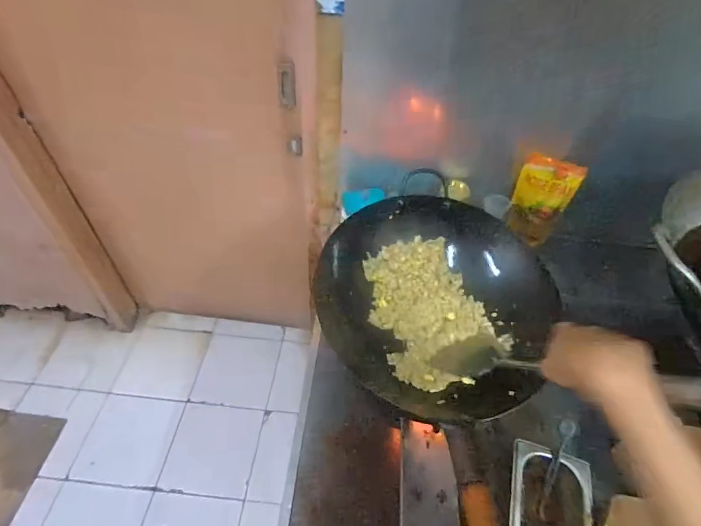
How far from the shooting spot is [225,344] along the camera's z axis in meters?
1.670

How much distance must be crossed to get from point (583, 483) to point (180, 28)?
4.887 feet

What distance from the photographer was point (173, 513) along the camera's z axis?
131.2cm

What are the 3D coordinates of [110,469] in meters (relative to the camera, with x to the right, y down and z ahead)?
(-0.813, 0.699, 1.385)

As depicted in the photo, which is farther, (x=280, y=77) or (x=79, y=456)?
(x=79, y=456)

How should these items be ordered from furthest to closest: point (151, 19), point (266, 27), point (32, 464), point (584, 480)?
point (32, 464) > point (266, 27) > point (151, 19) > point (584, 480)

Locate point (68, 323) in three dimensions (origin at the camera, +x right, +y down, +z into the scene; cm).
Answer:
(-119.9, 25.8, 174.2)

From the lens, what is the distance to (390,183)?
101.4 cm

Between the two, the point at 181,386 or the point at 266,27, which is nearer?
the point at 266,27

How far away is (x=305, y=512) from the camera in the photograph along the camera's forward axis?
61.8cm

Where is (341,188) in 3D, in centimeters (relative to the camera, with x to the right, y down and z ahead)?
(-2.4, -18.7, 103.1)

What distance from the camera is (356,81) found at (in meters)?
0.842

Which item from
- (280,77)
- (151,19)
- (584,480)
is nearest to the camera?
(584,480)

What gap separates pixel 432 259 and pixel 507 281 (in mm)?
134

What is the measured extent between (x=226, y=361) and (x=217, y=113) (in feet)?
3.074

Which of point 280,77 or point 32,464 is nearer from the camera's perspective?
point 280,77

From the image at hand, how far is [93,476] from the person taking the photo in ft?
4.483

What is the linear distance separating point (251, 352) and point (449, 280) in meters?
1.117

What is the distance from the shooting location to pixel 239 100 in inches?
54.15

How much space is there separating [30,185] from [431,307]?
124.2 centimetres

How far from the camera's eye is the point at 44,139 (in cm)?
117.4

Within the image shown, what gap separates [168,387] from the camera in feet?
5.116

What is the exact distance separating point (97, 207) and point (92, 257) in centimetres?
20.3
